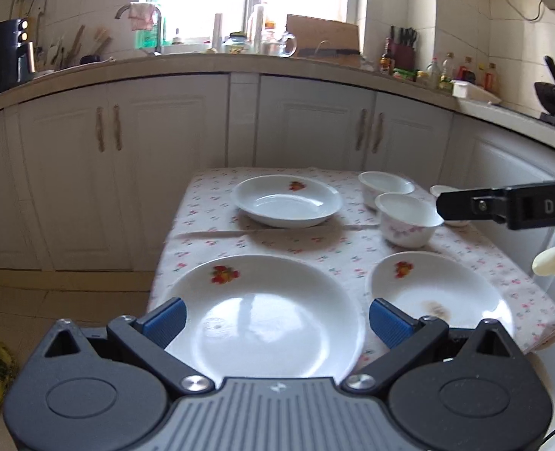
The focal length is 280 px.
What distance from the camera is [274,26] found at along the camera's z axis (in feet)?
3.51

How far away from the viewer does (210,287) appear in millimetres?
281

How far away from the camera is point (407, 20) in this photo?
109.0 cm

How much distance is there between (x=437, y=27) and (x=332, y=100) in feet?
2.62

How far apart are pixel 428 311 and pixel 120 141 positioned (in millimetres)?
871

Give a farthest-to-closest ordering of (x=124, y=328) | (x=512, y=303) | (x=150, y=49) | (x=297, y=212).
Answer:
(x=150, y=49), (x=297, y=212), (x=512, y=303), (x=124, y=328)

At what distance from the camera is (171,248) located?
366 mm

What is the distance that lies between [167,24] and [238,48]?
415 millimetres

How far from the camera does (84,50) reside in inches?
34.56

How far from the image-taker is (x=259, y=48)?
787 mm

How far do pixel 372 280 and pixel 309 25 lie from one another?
1228 millimetres

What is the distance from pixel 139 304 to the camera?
0.95 meters

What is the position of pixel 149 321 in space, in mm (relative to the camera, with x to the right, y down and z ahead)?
(-52, 39, 102)

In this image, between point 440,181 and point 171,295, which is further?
point 440,181

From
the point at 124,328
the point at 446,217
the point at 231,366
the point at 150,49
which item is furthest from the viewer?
the point at 150,49

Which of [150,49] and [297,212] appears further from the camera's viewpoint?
[150,49]

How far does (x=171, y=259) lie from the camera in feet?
1.13

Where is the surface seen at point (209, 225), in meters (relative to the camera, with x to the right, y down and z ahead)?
(-0.104, 0.000, 0.421)

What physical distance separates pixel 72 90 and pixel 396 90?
1.02 m

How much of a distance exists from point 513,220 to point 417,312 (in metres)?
0.20

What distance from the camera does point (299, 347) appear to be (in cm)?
23.4

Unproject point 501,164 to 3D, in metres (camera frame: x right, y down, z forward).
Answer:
(0.738, -0.208, 0.693)

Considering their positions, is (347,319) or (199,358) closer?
(199,358)
